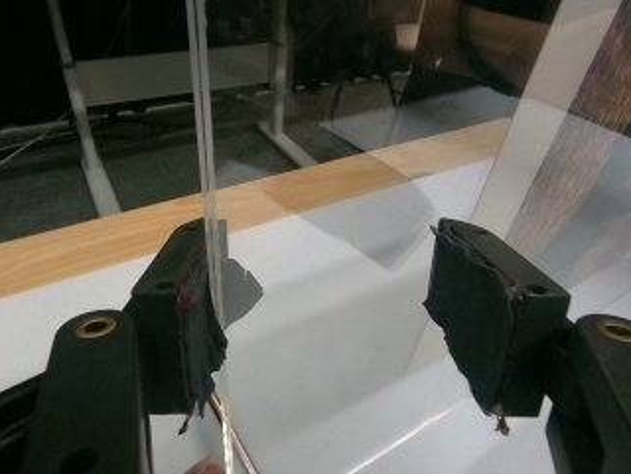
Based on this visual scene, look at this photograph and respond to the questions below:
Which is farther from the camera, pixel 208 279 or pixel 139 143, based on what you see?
pixel 139 143

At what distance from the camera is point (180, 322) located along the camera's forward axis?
7.1 cm

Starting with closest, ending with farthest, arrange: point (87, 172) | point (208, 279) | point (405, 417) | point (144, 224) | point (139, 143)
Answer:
point (208, 279), point (405, 417), point (144, 224), point (87, 172), point (139, 143)

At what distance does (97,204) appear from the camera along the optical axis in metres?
1.353

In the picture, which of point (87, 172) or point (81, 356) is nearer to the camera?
point (81, 356)

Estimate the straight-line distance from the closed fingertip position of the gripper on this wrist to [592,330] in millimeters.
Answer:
60

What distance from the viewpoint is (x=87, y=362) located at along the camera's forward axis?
0.192 feet

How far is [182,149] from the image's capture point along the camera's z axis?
1767mm

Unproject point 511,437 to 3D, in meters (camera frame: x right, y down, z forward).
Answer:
(0.092, 0.095, 0.207)

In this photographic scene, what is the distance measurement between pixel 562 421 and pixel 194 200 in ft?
1.126

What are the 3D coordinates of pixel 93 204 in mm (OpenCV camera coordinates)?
(-745, -109, 1391)

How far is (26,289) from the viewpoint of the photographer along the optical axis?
27.3 centimetres

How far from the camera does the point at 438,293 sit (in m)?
0.100

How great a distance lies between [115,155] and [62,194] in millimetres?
326

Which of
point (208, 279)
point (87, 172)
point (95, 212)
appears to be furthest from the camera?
point (87, 172)

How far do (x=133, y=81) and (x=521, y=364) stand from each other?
66.32 inches

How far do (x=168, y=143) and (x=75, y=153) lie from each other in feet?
1.199

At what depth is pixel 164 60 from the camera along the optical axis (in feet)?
4.952

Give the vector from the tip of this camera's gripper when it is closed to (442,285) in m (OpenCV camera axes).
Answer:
(0.026, 0.009, -0.013)

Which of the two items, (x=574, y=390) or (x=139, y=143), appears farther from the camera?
(x=139, y=143)

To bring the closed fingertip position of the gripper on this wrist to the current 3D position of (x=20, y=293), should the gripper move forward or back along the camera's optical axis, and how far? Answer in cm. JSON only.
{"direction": "forward", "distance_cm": 13.4}

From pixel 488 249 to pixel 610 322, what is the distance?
0.025 metres

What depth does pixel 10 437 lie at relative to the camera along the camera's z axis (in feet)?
0.190

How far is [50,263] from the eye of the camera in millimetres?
294

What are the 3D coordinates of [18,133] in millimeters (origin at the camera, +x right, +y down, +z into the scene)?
(-1252, -437, 1720)

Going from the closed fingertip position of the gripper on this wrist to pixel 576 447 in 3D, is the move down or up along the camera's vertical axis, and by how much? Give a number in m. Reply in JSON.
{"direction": "down", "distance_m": 0.030}

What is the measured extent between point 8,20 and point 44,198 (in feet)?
2.311
